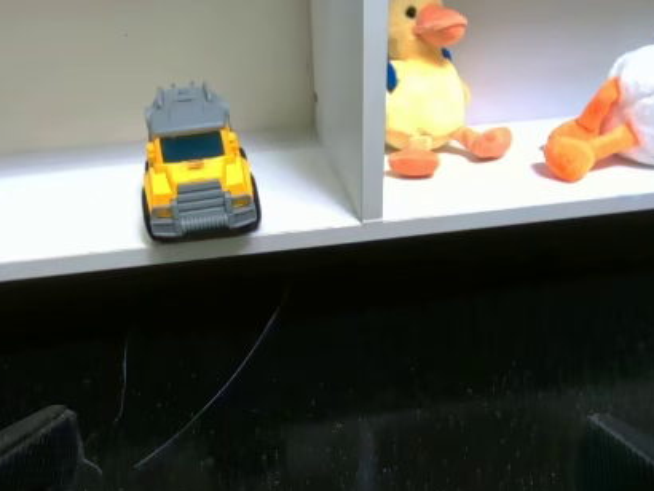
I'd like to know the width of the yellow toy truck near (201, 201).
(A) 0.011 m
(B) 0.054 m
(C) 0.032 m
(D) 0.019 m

B

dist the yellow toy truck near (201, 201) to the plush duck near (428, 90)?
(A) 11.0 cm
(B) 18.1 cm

B

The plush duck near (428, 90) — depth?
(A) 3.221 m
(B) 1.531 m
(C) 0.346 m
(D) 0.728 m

C

